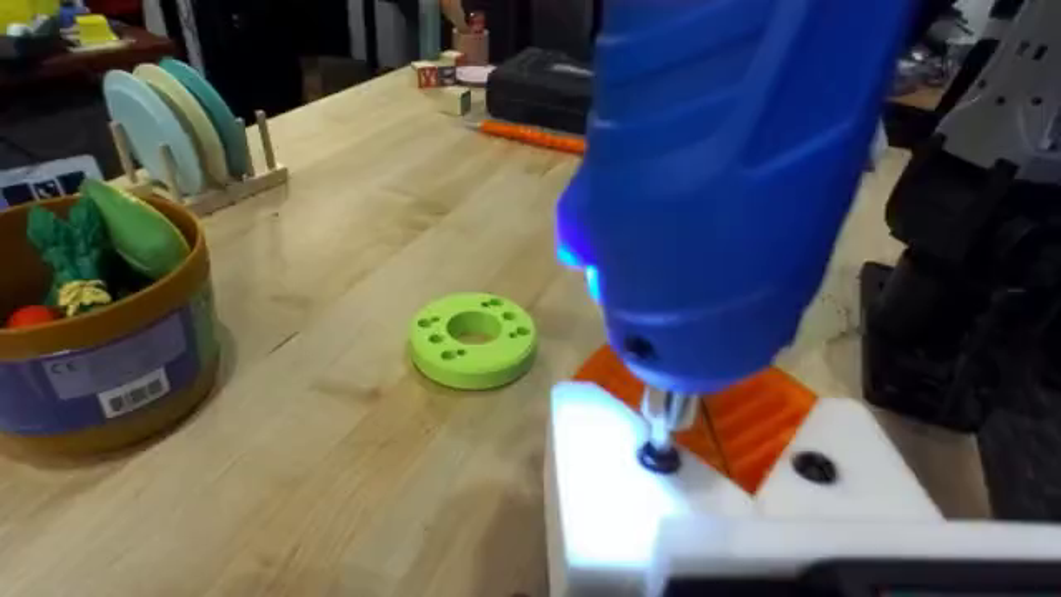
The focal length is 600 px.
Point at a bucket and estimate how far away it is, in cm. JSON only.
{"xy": [108, 332], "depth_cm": 29.1}
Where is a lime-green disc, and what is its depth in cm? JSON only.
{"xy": [473, 339], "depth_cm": 43.4}
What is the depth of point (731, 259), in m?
0.115
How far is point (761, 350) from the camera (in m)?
0.131
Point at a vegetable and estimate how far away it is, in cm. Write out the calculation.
Location: (135, 224)
Endpoints: (112, 243), (150, 204)
Size in pixels = √((150 - 112)² + (243 - 204)²) = 54 px
Actual size ≈ 3.0 cm
Distance = focal length · actual size / size in pixels = 600 · 3.0 / 54 = 33.3 cm
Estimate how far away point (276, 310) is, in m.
0.451
